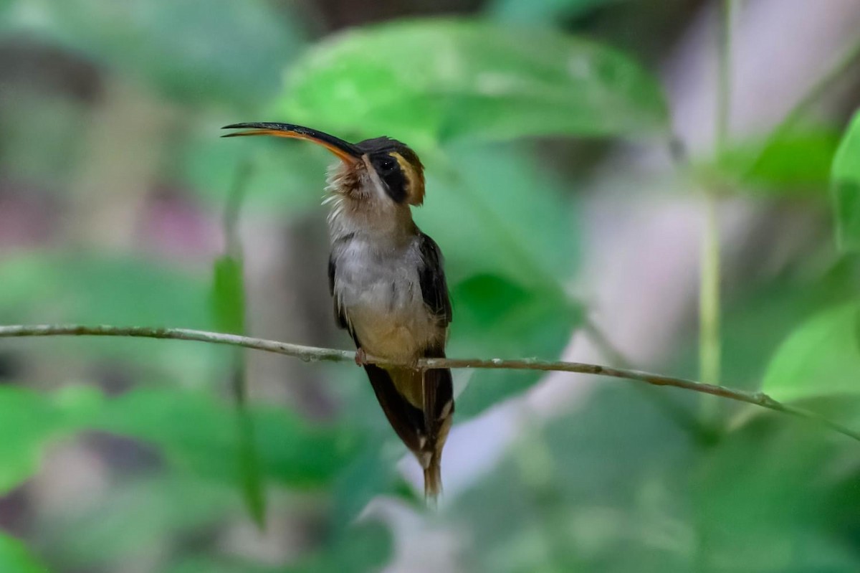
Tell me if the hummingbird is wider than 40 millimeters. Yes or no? no
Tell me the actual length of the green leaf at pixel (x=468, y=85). approximately 99 millimeters
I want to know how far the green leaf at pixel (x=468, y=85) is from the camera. approximately 350 millimeters
